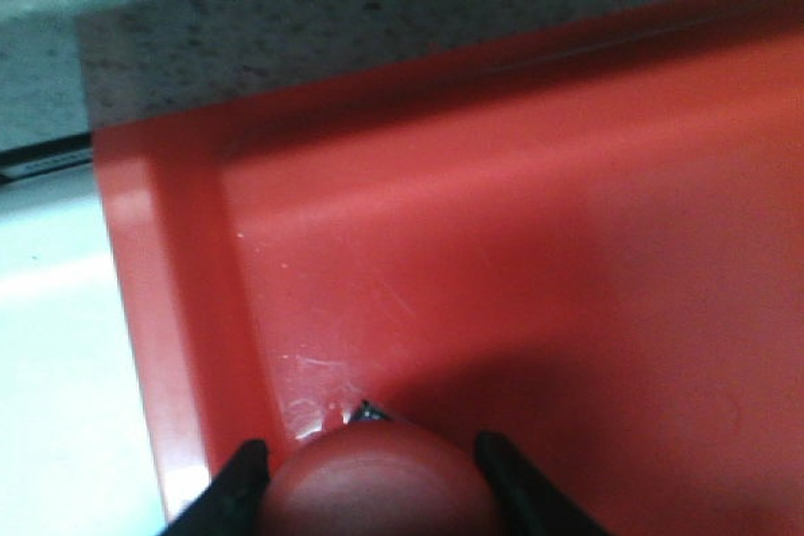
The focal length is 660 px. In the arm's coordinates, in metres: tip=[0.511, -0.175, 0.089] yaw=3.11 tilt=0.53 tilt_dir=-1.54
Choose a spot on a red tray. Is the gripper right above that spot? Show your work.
Red tray: pixel (521, 239)
Going straight down, the gripper lands at: (385, 489)
Offset right in the image: about 0.037 m
Offset up in the image: about 0.060 m
Image right, in the arm's axes = (cos(yaw), sin(yaw)) = (cos(3.11), sin(3.11)) = (-1.000, 0.032)
Image up, in the arm's axes = (-sin(yaw), cos(yaw)) = (-0.032, -1.000)
Move = offset right * image right + offset up * image up = 0.037 * (-1.000, 0.032) + 0.060 * (-0.032, -1.000) = (-0.039, -0.059) m
Target = tip + move = (0.511, -0.175) + (-0.039, -0.059) = (0.472, -0.234) m
Distance to move = sqrt((-0.039)^2 + (-0.059)^2) = 0.071 m
Lined up (within 0.02 m)? 0.071 >= 0.02, so no
